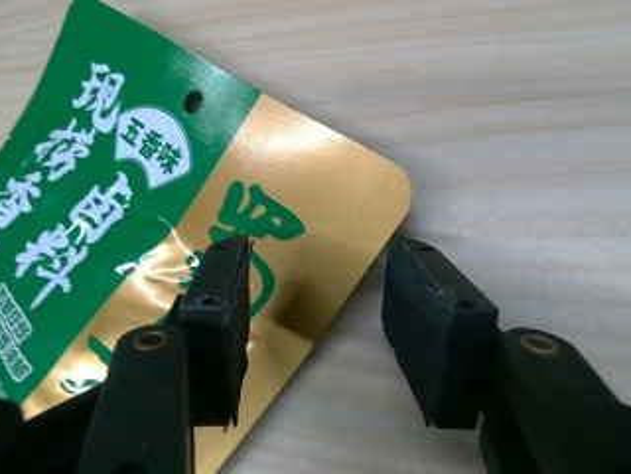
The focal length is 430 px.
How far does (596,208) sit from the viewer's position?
11.5cm

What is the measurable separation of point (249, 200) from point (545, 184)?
3.26 inches

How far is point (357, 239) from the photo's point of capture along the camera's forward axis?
12.3 centimetres

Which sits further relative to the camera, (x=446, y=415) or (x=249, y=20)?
(x=249, y=20)

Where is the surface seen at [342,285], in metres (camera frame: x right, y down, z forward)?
(0.007, 0.013, 0.121)

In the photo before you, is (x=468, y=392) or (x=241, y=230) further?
(x=241, y=230)

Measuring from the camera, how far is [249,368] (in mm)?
120

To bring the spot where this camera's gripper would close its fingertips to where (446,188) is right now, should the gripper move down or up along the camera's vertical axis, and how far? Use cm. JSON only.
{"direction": "up", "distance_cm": 2.0}

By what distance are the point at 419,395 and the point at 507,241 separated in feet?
0.18

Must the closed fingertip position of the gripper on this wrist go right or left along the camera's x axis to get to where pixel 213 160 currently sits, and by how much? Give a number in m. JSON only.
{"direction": "left", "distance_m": 0.032}

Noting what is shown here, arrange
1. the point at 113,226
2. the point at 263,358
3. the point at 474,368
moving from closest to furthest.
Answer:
1. the point at 474,368
2. the point at 263,358
3. the point at 113,226

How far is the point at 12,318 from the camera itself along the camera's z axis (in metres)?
0.14

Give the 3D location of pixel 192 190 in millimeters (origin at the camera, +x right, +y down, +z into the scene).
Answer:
(-41, -16, 141)

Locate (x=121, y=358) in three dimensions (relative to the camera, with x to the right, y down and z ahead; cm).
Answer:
(-2.9, 1.8, 6.2)

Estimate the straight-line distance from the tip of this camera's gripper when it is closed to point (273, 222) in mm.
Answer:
24

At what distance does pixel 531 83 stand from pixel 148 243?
0.12 metres

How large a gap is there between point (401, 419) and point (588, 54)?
0.362 ft

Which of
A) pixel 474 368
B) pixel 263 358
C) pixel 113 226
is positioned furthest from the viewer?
pixel 113 226

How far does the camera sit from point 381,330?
118 mm

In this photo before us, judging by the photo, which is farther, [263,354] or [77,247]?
[77,247]

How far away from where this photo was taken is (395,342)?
0.11 m

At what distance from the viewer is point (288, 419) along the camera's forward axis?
11.5cm

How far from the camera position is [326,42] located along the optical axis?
5.79 inches

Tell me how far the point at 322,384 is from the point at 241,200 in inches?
2.37

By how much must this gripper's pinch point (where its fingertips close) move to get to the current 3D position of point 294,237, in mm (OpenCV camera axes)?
(-5, -6, 15)

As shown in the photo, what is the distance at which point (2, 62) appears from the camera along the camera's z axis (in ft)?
0.67

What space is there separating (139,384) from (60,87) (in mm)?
162
